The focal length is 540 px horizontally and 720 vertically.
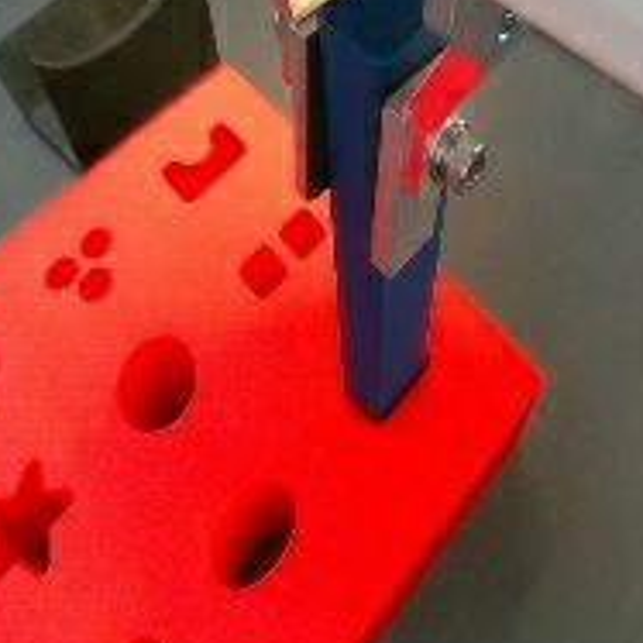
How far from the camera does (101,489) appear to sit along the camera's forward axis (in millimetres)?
220

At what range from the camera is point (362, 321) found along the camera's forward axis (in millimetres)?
179

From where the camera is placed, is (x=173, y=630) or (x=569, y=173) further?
(x=569, y=173)

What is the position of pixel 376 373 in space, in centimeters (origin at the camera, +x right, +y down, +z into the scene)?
(2.0, 1.4, 19.3)

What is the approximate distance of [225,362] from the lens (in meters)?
0.24

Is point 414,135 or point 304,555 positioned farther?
point 304,555

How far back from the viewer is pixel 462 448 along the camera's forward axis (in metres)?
0.21

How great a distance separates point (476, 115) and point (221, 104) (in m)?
0.17

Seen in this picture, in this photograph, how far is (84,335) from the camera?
0.824 ft

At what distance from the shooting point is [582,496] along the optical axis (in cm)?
25.2

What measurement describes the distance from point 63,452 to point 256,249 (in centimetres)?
10.9

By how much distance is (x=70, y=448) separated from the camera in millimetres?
228

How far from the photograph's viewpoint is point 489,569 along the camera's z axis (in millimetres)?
242

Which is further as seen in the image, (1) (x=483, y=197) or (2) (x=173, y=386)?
(1) (x=483, y=197)

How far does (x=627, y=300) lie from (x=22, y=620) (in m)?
0.31

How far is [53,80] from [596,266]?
1.065 ft

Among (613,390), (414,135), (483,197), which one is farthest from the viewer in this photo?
(483,197)

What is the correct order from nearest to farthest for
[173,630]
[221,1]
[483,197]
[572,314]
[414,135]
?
[414,135] < [173,630] < [572,314] < [483,197] < [221,1]

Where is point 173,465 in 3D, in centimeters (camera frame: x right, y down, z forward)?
(-6.1, 4.4, 22.1)

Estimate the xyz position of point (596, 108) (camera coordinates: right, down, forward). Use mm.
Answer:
(183, -107, 353)

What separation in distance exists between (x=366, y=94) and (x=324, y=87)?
0.60 inches

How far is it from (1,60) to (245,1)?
18.3cm

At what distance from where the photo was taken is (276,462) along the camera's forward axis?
0.22 m
